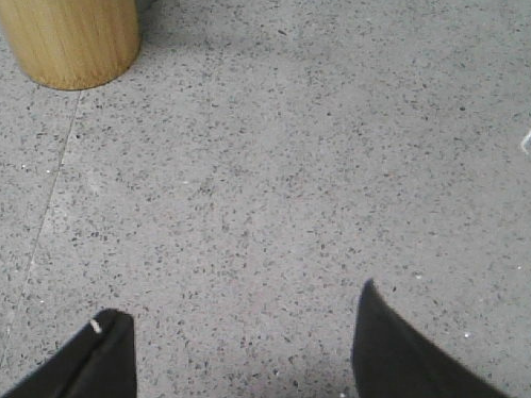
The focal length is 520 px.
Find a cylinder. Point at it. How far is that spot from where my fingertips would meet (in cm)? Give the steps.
Where the fingertips would meet: at (245, 343), depth ≈ 11.7 cm
Cylinder: at (66, 15), depth ≈ 27.9 cm
Forward = object depth − fingertip depth = 27.9 − 11.7 = 16.2 cm
Right of the fingertips ≈ -9.0 cm
Down from the fingertips ≈ -12.9 cm
Distance = √(forward² + right² + down²) = √(16.2² + (-9.0)² + (-12.9)²) = 22.6 cm
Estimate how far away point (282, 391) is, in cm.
24.2
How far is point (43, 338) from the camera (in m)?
0.251
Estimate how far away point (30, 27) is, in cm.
28.5
